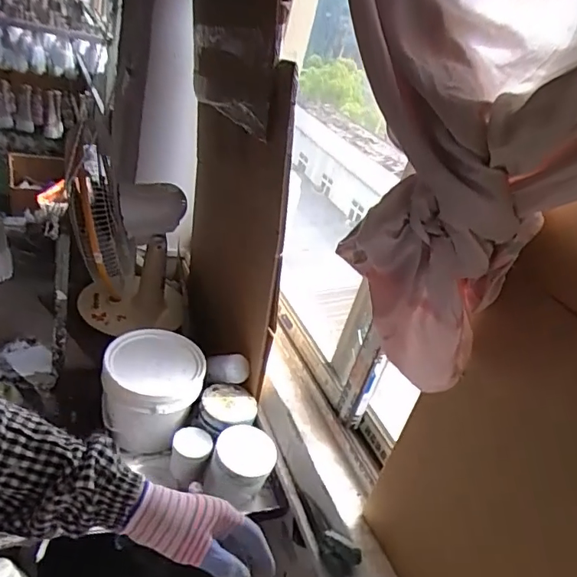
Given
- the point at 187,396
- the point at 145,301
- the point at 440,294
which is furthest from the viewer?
the point at 145,301

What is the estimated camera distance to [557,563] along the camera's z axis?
24.73 inches

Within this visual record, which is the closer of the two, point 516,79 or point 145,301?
point 516,79

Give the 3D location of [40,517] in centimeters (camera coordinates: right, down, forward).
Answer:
(-21.2, 19.6, 43.9)

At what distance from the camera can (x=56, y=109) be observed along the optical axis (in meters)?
2.303

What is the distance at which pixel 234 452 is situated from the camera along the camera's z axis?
0.957m

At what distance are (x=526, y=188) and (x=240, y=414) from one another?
70.0cm

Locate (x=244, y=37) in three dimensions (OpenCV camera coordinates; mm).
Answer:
(-76, -434, 888)

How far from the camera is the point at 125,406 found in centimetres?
97.0

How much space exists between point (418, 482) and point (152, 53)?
1.463 m

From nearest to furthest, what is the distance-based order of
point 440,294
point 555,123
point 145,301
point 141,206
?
1. point 555,123
2. point 440,294
3. point 141,206
4. point 145,301

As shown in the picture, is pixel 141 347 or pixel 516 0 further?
pixel 141 347

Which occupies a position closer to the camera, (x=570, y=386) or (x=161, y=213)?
(x=570, y=386)

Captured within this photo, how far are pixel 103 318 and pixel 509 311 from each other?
958 mm

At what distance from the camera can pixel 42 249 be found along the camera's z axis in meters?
1.403

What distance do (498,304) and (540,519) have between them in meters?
0.287

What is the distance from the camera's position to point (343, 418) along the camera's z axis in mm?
982

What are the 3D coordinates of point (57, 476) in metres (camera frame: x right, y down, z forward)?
(-0.205, 0.167, 0.456)

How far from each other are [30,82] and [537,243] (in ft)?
7.824

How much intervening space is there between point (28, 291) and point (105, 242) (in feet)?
0.846

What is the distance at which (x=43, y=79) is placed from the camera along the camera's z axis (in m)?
2.273

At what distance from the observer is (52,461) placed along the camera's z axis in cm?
45.7

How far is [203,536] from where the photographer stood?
1.600 feet
